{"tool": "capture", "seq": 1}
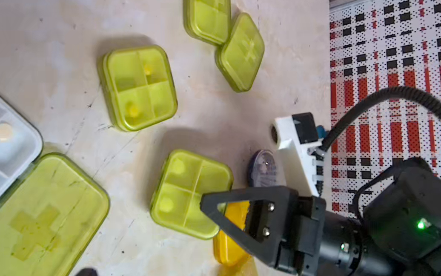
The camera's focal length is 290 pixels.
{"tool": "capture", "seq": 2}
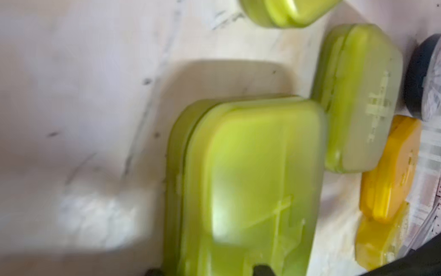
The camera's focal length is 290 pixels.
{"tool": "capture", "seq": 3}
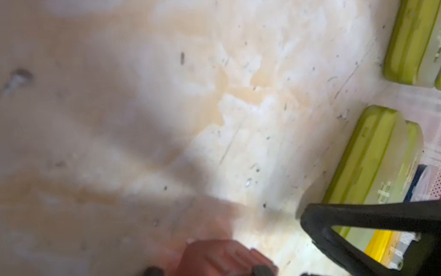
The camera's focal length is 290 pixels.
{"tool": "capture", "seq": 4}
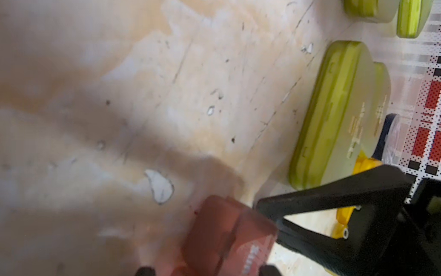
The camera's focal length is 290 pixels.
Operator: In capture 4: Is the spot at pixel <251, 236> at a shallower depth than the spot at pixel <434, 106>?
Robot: Yes.
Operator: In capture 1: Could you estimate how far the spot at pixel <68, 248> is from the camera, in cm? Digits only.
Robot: 22.5
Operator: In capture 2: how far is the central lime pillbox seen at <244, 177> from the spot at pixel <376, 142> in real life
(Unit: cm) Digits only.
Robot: 10.6
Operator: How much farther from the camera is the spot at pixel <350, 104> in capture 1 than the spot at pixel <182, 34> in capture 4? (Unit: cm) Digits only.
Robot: 69.5
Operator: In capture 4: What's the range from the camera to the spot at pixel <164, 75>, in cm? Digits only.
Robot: 8.9
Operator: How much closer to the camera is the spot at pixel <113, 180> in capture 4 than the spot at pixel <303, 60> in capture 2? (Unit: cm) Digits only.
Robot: 4.9
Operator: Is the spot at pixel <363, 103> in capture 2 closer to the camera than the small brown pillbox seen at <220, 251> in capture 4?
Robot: No.
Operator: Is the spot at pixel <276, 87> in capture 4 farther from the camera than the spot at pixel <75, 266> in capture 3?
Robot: Yes.
